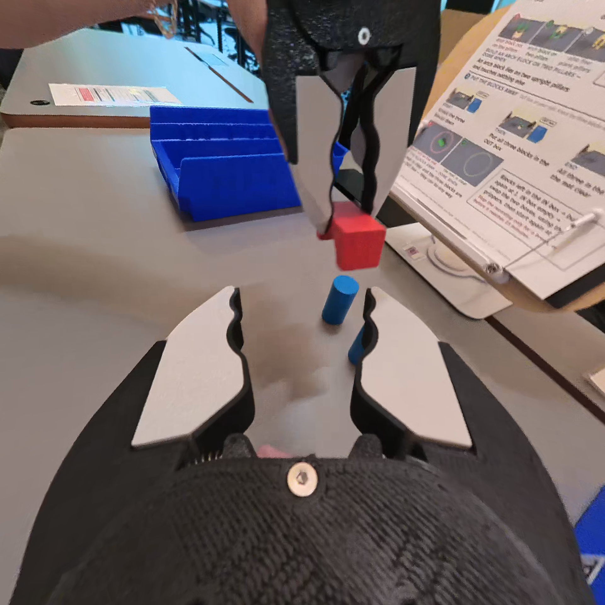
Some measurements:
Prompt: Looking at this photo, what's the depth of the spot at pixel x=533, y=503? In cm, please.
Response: 5.0 cm.

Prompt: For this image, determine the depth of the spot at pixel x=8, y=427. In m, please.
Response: 0.204 m.

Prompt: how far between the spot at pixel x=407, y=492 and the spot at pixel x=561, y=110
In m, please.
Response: 0.401 m.

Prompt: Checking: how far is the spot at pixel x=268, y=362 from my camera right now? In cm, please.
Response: 27.7 cm.

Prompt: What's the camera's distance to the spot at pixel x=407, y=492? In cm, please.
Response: 4.8 cm.

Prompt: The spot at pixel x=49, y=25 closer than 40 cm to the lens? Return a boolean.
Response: True

